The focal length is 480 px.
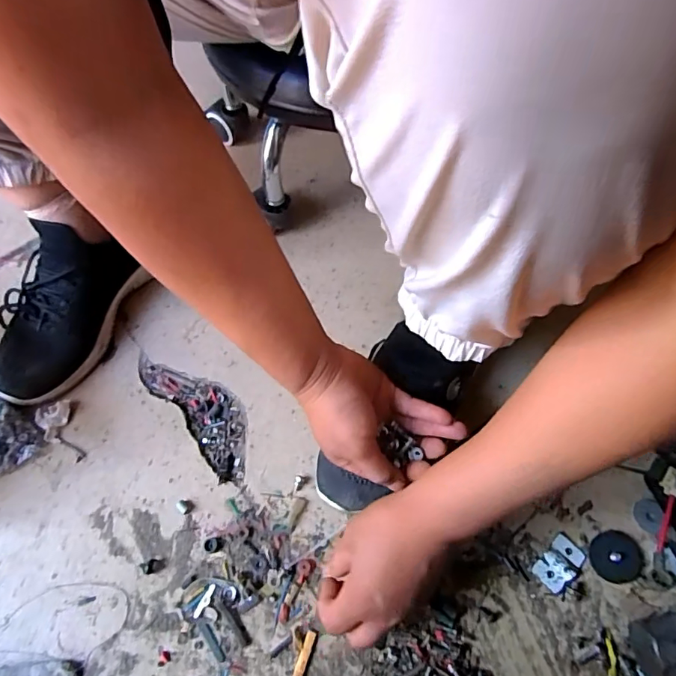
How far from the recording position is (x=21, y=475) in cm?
46.4

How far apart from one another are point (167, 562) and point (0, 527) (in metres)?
0.16

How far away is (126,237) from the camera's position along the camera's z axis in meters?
0.26

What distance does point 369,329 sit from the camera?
529mm

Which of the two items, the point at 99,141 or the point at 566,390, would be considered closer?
the point at 99,141

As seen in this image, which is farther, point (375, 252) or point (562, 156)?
point (375, 252)

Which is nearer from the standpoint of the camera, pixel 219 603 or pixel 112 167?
pixel 112 167

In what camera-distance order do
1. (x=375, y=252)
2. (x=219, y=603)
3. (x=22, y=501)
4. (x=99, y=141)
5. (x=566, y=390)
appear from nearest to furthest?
(x=99, y=141), (x=566, y=390), (x=219, y=603), (x=22, y=501), (x=375, y=252)

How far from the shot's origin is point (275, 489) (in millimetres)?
449

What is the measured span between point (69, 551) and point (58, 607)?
4.4 cm

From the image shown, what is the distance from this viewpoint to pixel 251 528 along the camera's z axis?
0.43 metres

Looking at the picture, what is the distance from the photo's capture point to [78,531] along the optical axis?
436 mm

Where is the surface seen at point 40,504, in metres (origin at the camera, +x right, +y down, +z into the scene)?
(-0.272, 0.153, 0.448)

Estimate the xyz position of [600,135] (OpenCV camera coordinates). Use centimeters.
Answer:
(6.2, -4.7, 11.3)

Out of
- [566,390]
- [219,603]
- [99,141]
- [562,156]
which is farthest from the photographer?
[219,603]

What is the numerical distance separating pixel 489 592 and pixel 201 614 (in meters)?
0.24

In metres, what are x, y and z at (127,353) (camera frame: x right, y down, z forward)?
(-0.225, 0.018, 0.527)

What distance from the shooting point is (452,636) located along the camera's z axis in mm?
380

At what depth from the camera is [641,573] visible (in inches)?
15.38

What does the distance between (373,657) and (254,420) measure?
0.23 meters

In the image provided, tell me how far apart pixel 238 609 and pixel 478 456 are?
0.25 m

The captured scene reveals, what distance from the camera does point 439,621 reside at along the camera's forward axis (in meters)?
0.39

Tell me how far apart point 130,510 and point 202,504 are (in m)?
0.07
